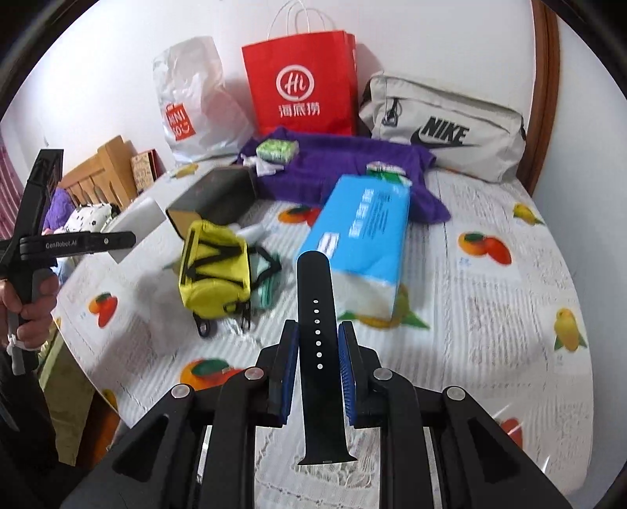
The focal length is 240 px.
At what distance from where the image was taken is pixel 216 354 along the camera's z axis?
0.202m

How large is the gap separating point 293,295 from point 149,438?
0.201 metres

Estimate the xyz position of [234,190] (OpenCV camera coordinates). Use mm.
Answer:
(-118, -104, 308)

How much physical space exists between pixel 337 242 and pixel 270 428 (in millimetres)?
165

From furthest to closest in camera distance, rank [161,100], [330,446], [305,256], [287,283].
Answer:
1. [161,100]
2. [287,283]
3. [305,256]
4. [330,446]

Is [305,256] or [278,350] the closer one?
[278,350]

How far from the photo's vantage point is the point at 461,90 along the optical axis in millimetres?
321

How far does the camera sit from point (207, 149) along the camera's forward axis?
0.490 metres

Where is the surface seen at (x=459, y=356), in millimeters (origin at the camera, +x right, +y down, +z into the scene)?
(126, 82, 179)

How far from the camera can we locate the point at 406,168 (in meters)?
0.379

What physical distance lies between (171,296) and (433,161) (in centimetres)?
47.4

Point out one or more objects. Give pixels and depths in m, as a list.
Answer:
- black watch strap [318,345]: 0.112 m

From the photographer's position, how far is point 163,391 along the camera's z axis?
175 millimetres

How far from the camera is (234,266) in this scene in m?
0.239

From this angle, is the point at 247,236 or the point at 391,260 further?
the point at 247,236

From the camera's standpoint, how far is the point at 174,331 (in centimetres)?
22.0

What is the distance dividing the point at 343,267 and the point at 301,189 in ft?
0.609

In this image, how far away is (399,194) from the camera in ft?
0.814
